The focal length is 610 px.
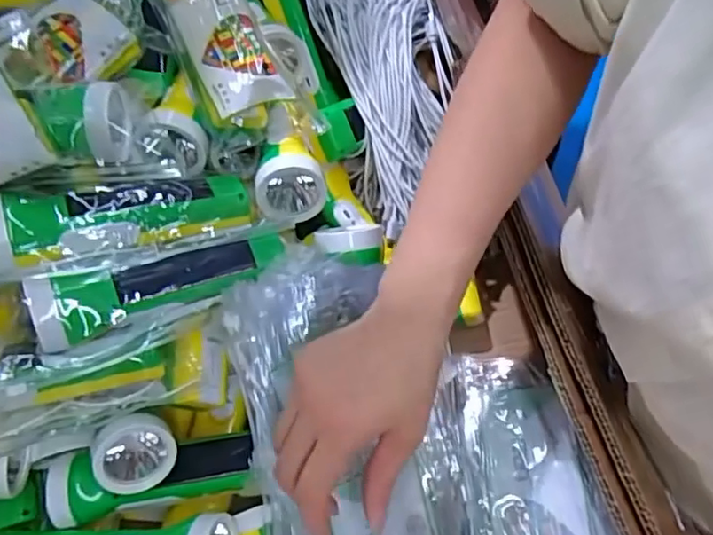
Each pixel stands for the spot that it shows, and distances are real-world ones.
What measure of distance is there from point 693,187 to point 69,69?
406 mm

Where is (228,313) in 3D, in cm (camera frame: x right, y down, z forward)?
(-8.4, 3.0, 40.0)

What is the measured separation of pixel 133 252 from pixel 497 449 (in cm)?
31.4

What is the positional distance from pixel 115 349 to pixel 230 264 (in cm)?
9.1

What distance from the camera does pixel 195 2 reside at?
0.46m

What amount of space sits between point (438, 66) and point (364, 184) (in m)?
0.12

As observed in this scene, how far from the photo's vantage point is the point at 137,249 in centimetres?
39.8

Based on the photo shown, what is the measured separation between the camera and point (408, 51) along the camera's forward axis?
1.644 ft

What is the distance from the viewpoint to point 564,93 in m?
0.36

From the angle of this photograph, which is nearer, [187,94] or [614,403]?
[614,403]

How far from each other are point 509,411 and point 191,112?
0.34 metres

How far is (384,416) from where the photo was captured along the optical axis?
0.33 m

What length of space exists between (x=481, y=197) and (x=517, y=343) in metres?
0.22

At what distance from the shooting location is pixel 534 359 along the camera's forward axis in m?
0.52

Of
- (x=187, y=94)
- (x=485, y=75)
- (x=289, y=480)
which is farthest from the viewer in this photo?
(x=187, y=94)

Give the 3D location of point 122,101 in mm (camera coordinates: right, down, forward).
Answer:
(-157, -112, 414)

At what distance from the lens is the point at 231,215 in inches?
17.10

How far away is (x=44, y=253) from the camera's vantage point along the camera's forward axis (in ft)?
1.22

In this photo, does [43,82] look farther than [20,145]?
Yes

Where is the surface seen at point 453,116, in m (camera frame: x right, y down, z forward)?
(0.061, -0.094, 0.374)

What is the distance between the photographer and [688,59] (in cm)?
21.4

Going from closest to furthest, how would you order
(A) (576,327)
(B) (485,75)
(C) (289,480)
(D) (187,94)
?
(C) (289,480) → (B) (485,75) → (A) (576,327) → (D) (187,94)

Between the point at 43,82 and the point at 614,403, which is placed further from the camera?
the point at 43,82
